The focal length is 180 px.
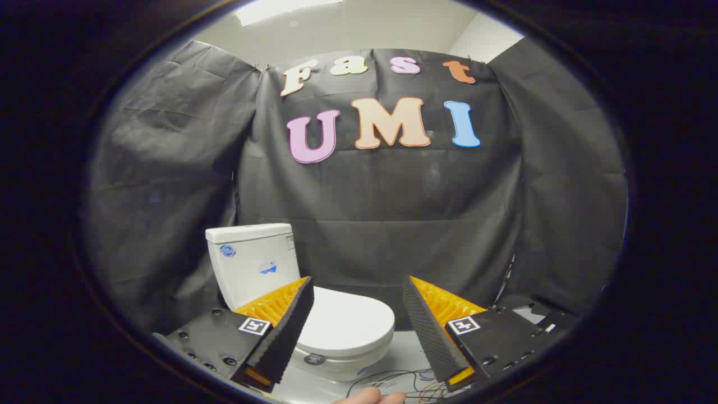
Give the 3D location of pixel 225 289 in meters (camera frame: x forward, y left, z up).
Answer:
(0.415, 0.451, -0.298)

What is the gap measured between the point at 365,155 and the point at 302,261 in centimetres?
67.1

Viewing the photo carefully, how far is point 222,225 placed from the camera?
768 millimetres

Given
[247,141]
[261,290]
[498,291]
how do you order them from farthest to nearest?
[247,141] > [498,291] > [261,290]

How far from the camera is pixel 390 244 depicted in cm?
81.9

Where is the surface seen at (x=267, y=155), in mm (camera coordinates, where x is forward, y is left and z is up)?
(888, 537, 344)

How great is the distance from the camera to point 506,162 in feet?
2.364

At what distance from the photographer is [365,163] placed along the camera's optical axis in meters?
0.810

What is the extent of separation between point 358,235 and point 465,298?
684mm

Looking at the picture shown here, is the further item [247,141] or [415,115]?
[247,141]

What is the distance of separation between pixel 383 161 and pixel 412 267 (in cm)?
57.6

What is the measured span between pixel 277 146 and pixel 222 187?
1.319 feet

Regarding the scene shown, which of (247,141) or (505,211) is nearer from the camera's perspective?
(505,211)

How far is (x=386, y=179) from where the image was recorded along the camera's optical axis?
80.7 cm

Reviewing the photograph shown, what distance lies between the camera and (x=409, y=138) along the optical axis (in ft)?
2.488

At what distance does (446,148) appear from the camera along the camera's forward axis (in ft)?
2.474

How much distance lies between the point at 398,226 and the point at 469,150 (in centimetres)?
55.3

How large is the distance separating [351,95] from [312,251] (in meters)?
0.926

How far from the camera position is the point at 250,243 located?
52.3 centimetres

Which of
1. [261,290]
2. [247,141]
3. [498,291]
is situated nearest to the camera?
[261,290]

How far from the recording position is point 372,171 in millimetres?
811

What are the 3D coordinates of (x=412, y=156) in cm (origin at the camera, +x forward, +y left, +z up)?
(77.9, -21.9, 27.2)

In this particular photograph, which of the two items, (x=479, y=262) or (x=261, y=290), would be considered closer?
(x=261, y=290)
